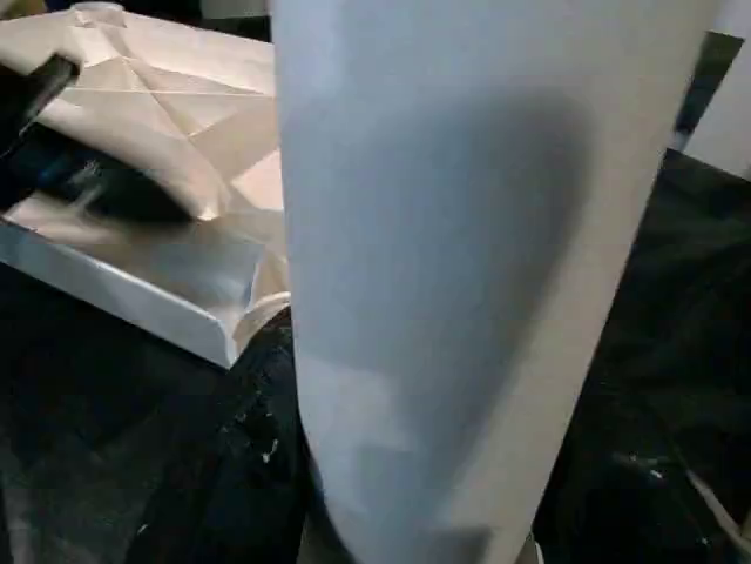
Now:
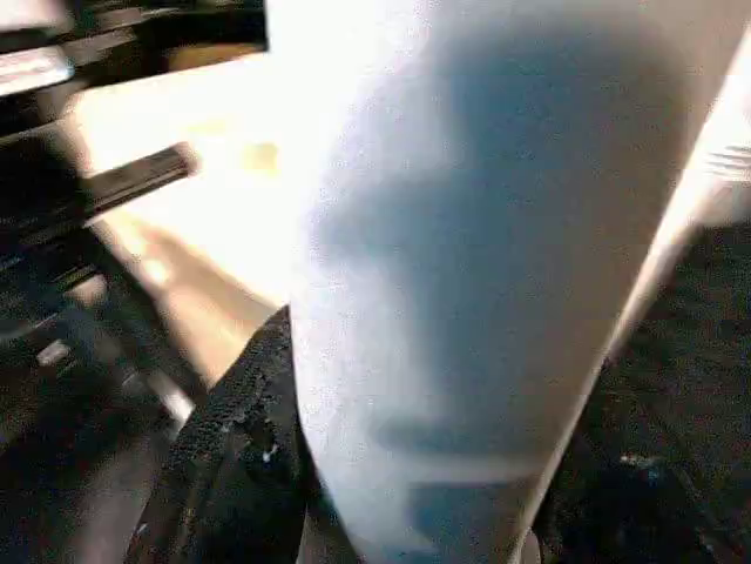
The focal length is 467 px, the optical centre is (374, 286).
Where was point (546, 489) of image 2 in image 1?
on the gripper
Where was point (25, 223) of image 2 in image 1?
out of view
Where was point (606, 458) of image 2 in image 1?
on the gripper
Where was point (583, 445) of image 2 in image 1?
on the gripper
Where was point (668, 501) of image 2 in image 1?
on the gripper
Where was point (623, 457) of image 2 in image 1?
on the gripper
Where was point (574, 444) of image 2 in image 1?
on the gripper
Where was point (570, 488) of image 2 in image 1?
on the gripper
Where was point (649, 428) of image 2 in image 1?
on the gripper
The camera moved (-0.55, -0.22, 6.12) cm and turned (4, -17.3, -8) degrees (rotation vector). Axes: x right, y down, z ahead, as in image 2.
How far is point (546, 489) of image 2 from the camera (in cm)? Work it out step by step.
Match in image 1: it moves with the camera, so can't triangulate
Estimated depth ≈ 6.8 cm
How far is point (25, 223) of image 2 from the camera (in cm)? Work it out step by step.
Match in image 1: out of view, so can't triangulate
Estimated depth ≈ 17.4 cm
